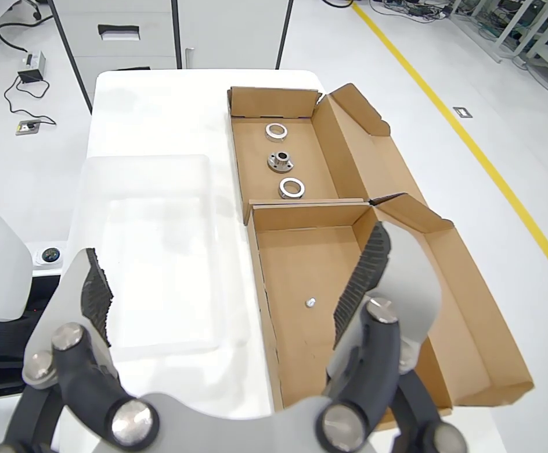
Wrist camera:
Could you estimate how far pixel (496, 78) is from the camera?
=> 271.2 centimetres.
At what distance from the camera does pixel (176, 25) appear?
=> 88.2 centimetres.
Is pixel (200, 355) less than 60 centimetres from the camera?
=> Yes.
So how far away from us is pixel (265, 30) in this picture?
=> 95.2 centimetres.
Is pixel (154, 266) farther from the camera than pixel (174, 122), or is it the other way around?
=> Pixel (174, 122).
